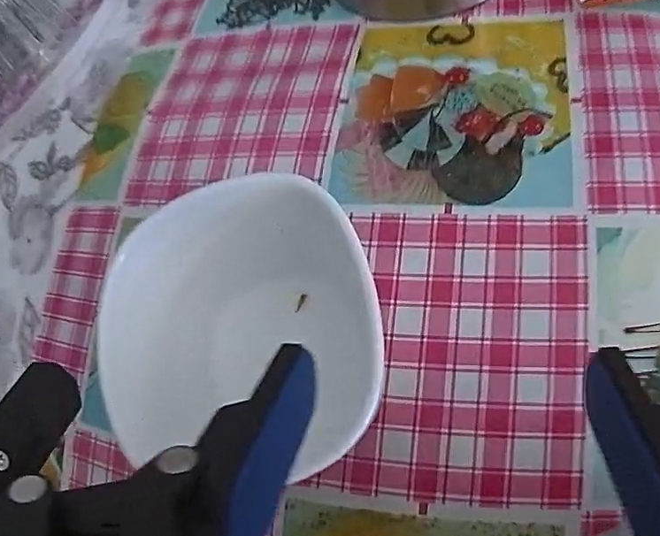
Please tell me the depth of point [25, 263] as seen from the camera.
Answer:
31.8 cm
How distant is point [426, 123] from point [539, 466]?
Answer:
16.6 cm
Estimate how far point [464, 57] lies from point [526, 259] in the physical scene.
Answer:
11.7 cm
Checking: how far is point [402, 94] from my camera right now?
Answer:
26.6 cm
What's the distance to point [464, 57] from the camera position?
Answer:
26.3 cm
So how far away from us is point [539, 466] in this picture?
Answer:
19.0 cm
